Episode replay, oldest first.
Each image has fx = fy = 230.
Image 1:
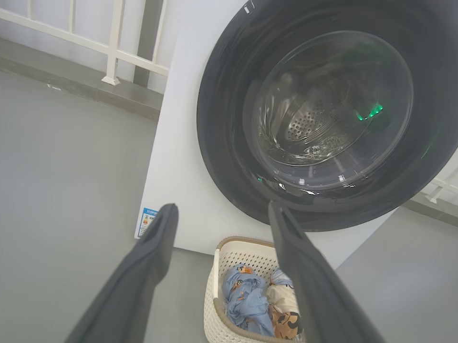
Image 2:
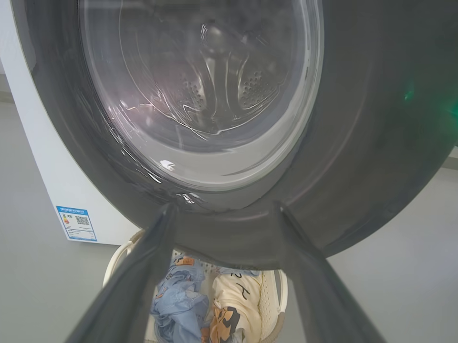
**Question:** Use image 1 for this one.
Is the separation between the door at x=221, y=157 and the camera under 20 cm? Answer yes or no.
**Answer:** no

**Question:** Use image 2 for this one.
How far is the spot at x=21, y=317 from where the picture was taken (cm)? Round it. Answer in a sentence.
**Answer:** The distance between the camera and the spot at x=21, y=317 comes out to 42 cm.

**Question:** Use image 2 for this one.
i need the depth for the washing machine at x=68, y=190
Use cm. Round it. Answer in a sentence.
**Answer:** The estimated depth of the washing machine at x=68, y=190 from the camera is 46 cm.

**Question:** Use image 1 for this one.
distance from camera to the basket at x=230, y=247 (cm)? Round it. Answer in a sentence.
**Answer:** As far as I can tell, the basket at x=230, y=247 is 57 cm from the camera.

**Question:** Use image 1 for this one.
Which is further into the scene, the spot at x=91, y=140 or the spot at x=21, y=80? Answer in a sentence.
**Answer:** Comparing how far the spot at x=91, y=140 and the spot at x=21, y=80 are from the camera, the farther is the spot at x=21, y=80.

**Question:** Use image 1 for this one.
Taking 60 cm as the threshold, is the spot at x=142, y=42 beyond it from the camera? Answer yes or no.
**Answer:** yes

